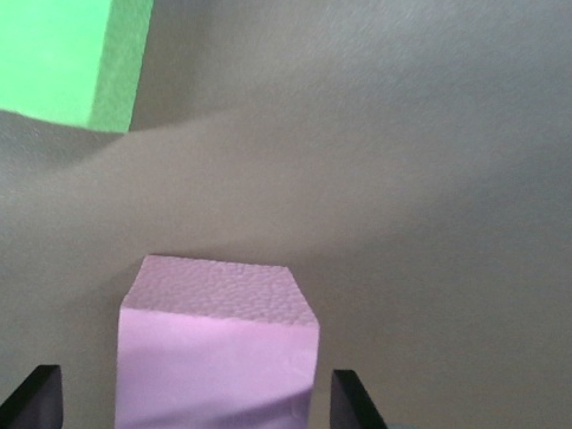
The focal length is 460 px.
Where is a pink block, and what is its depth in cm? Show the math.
Position in the image: (218, 343)
Endpoints: (118, 375), (313, 383)
Size in the image = sqrt((313 - 118)^2 + (383 - 375)^2) = 195 px
True size ≈ 5.7 cm
Distance from the camera = focal length * true size / size in the image = 460 * 5.7 / 195 = 13.4 cm
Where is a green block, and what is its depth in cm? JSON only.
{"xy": [24, 21], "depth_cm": 11.6}
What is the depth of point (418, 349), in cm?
19.9
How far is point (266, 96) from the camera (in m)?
0.178
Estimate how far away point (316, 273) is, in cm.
19.2
